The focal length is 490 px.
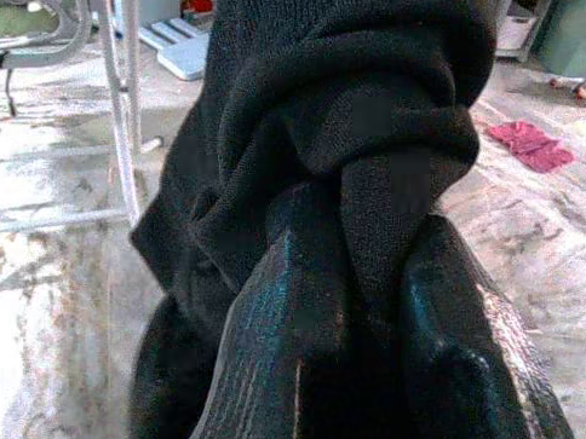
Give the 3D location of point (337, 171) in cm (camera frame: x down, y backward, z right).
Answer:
(-0.8, -7.8, 0.7)

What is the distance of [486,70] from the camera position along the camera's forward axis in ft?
0.32

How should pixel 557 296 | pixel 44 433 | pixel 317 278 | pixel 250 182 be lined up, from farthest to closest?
pixel 557 296
pixel 44 433
pixel 250 182
pixel 317 278

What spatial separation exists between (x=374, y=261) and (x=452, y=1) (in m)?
0.05

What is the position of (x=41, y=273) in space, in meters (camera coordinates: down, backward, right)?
(0.109, -1.024, -0.507)

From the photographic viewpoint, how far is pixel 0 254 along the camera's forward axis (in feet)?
3.42

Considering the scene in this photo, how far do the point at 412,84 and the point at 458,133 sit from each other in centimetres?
1.2

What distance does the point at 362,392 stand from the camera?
0.07m

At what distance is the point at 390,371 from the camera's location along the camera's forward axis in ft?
0.22

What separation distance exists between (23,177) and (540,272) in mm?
1298

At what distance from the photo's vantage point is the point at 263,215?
0.10 m

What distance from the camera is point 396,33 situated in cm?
8.2

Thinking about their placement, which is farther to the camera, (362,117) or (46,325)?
(46,325)

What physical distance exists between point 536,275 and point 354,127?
1305mm

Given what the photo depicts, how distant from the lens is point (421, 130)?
0.07 metres

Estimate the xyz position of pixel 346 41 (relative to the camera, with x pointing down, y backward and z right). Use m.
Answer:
(-0.030, -0.081, 0.009)

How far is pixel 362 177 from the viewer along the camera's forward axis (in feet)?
0.24

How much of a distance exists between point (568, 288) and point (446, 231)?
1319 mm

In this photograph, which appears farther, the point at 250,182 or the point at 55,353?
the point at 55,353

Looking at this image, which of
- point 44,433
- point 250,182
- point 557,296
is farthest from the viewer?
point 557,296

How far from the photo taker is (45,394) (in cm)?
86.5

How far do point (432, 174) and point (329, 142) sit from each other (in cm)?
1.7
